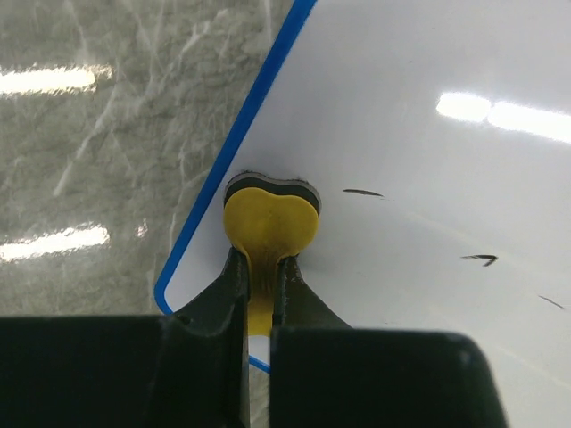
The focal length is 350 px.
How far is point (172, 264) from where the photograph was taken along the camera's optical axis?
17.0cm

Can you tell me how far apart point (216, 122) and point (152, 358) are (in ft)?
0.793

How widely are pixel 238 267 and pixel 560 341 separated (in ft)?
0.481

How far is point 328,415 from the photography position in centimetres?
2.9

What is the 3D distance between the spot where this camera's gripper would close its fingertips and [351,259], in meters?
0.037

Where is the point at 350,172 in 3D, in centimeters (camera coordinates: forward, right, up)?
(13.8, 2.6, 1.7)

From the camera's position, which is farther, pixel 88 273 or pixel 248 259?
pixel 88 273

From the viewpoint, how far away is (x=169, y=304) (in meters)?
0.186

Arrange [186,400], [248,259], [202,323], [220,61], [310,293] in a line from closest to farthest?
[186,400], [202,323], [310,293], [248,259], [220,61]

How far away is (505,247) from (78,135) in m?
0.245

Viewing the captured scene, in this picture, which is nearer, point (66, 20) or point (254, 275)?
point (254, 275)

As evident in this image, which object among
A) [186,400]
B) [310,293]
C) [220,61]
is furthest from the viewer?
[220,61]

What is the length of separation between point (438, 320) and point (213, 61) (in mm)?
213

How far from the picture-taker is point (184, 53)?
0.232m

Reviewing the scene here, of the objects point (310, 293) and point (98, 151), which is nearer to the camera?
point (310, 293)

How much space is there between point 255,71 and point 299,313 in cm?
21.8

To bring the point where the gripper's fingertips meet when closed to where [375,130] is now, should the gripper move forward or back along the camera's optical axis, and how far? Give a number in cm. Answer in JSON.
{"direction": "back", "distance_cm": 1.9}

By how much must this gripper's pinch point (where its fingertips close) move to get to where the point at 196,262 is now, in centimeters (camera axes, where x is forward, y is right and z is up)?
(1.4, -3.5, -0.4)

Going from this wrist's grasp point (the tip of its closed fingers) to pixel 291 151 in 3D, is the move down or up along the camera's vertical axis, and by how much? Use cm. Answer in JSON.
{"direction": "up", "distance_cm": 4.3}

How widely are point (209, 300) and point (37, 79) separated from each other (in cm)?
20.2

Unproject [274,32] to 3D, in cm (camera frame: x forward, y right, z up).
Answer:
(25.2, -0.7, 13.3)

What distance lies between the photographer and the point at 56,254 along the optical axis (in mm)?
240

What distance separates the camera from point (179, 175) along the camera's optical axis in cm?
25.7

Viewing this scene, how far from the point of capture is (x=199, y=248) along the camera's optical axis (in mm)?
157

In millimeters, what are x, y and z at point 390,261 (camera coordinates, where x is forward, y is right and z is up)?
(154, 47, -20)

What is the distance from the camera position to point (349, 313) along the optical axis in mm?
170

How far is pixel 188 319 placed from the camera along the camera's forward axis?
2.90 inches
